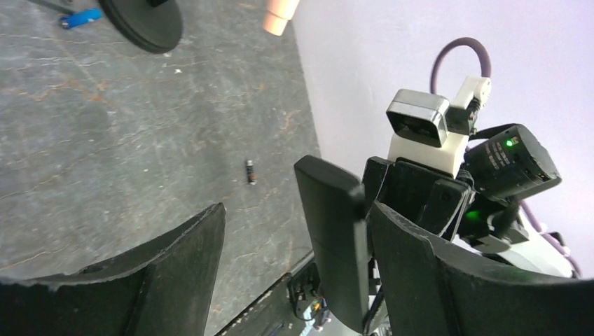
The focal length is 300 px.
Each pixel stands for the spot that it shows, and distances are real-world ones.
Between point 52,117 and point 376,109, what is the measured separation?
0.75 m

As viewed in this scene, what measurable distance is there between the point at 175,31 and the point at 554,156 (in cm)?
84.6

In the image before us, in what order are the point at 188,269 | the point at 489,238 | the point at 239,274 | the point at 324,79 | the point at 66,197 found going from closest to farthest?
the point at 188,269 < the point at 66,197 < the point at 489,238 < the point at 239,274 < the point at 324,79

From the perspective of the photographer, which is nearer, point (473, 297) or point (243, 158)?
point (473, 297)

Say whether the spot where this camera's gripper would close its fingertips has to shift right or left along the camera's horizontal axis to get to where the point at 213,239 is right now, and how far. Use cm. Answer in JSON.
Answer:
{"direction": "left", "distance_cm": 3.5}

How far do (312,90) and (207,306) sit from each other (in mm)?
839

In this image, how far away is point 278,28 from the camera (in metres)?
0.34

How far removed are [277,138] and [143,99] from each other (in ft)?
1.05

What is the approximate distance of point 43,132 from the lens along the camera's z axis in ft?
0.83

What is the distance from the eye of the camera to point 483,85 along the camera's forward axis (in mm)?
218

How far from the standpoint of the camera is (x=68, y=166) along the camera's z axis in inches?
10.45

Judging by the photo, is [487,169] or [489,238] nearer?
[487,169]

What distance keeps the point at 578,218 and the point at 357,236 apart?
83.6 centimetres

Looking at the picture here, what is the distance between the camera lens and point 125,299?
63mm

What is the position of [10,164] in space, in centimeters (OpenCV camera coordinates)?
(-22.3, -0.3, 22.9)

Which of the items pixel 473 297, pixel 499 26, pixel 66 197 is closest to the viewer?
pixel 473 297

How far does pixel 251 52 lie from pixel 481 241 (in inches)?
20.53

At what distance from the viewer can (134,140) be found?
0.33m

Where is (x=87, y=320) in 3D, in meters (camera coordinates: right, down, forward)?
(-0.040, 0.028, 0.055)

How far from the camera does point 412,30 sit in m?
0.81

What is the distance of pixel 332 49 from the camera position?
35.21 inches

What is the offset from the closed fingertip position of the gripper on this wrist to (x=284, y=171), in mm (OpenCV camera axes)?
(-35, -13, 491)

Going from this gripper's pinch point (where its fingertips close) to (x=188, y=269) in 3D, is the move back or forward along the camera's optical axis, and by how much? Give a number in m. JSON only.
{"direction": "back", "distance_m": 0.052}

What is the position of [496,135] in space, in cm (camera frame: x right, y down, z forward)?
(18.7, -3.2, 28.8)

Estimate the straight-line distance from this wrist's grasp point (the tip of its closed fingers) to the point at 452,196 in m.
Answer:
0.13

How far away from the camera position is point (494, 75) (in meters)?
0.74

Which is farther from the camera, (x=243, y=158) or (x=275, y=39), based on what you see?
(x=275, y=39)
